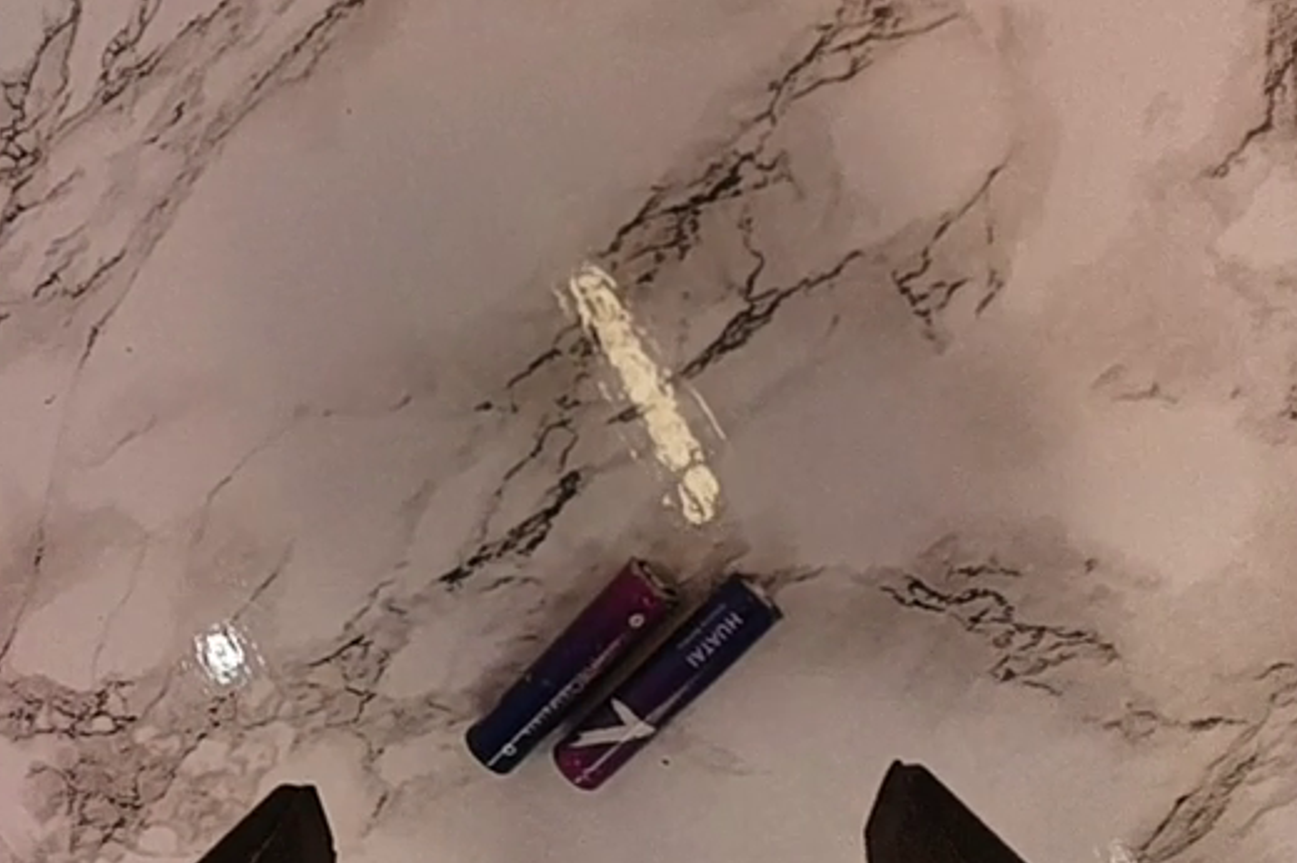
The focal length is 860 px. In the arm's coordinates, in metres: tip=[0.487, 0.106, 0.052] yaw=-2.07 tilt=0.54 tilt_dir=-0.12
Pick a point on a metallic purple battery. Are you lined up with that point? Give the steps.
Metallic purple battery: at (737, 617)
Going straight down, the gripper lands at: (643, 727)
Gap right in the picture ≈ 0.014 m
Gap up in the picture ≈ 0.018 m
Picture right, in the arm's axes = (cos(yaw), sin(yaw)) = (cos(-2.07), sin(-2.07)) = (-0.479, -0.878)
Picture up, in the arm's axes = (-sin(yaw), cos(yaw)) = (0.878, -0.479)
Move = gap right × picture right + gap up × picture up = 0.014 × (-0.479, -0.878) + 0.018 × (0.878, -0.479) = (0.009, -0.021) m
Goal = tip + move = (0.487, 0.106) + (0.009, -0.021) = (0.496, 0.085) m
Distance to move = √(0.009² + (-0.021)²) = 0.023 m
Lined up (within 0.02 m)? 0.023 ≥ 0.02, so no
